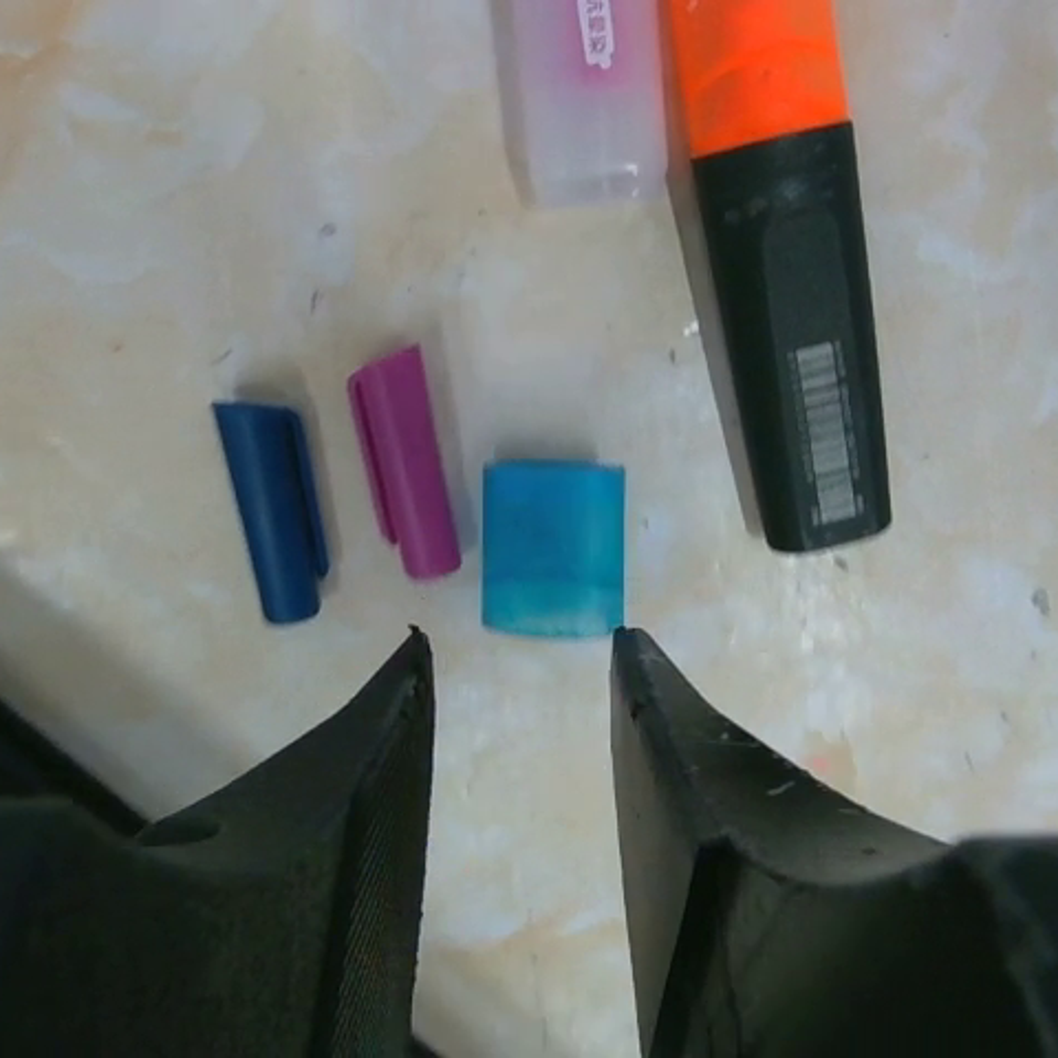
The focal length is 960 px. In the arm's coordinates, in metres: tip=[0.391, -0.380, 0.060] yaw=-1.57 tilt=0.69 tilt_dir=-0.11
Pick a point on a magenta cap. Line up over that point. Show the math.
Magenta cap: at (402, 459)
Spot straight below the gripper: (516, 607)
Offset right in the picture ≈ -0.020 m
Offset up in the picture ≈ 0.027 m
Picture right, in the arm's axes = (cos(yaw), sin(yaw)) = (cos(-1.57), sin(-1.57)) = (0.001, -1.000)
Picture up, in the arm's axes = (-sin(yaw), cos(yaw)) = (1.000, 0.001)
Move = offset right · picture right + offset up · picture up = -0.020 · (0.001, -1.000) + 0.027 · (1.000, 0.001) = (0.027, 0.020) m
Goal = tip + move = (0.391, -0.380) + (0.027, 0.020) = (0.418, -0.360) m
Length of the move = √(0.027² + 0.020²) = 0.034 m
Already lined up (within 0.02 m)? 0.034 ≥ 0.02, so no
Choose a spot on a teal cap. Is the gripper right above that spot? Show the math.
Teal cap: at (552, 545)
Spot straight below the gripper: (516, 607)
Offset right in the picture ≈ 0.007 m
Offset up in the picture ≈ 0.011 m
Picture right, in the arm's axes = (cos(yaw), sin(yaw)) = (cos(-1.57), sin(-1.57)) = (0.001, -1.000)
Picture up, in the arm's axes = (-sin(yaw), cos(yaw)) = (1.000, 0.001)
Move = offset right · picture right + offset up · picture up = 0.007 · (0.001, -1.000) + 0.011 · (1.000, 0.001) = (0.011, -0.007) m
Goal = tip + move = (0.391, -0.380) + (0.011, -0.007) = (0.402, -0.387) m
Length of the move = √(0.011² + (-0.007)²) = 0.013 m
Lined up (within 0.02 m)? 0.013 < 0.02, so yes
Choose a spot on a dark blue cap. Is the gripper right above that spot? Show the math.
Dark blue cap: at (272, 510)
Spot straight below the gripper: (516, 607)
Offset right in the picture ≈ -0.043 m
Offset up in the picture ≈ 0.018 m
Picture right, in the arm's axes = (cos(yaw), sin(yaw)) = (cos(-1.57), sin(-1.57)) = (0.001, -1.000)
Picture up, in the arm's axes = (-sin(yaw), cos(yaw)) = (1.000, 0.001)
Move = offset right · picture right + offset up · picture up = -0.043 · (0.001, -1.000) + 0.018 · (1.000, 0.001) = (0.018, 0.043) m
Goal = tip + move = (0.391, -0.380) + (0.018, 0.043) = (0.409, -0.337) m
Length of the move = √(0.018² + 0.043²) = 0.047 m
Lined up (within 0.02 m)? 0.047 ≥ 0.02, so no
